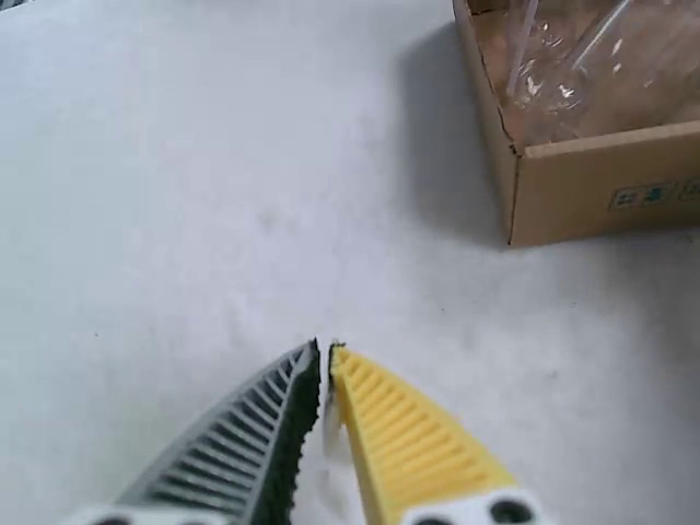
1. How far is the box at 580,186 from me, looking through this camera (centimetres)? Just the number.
15.2
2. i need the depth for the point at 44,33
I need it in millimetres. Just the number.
357
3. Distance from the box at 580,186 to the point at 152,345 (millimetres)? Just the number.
173
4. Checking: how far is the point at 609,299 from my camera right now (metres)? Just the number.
0.172
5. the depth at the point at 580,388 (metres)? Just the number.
0.160
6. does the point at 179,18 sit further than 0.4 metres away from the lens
No.
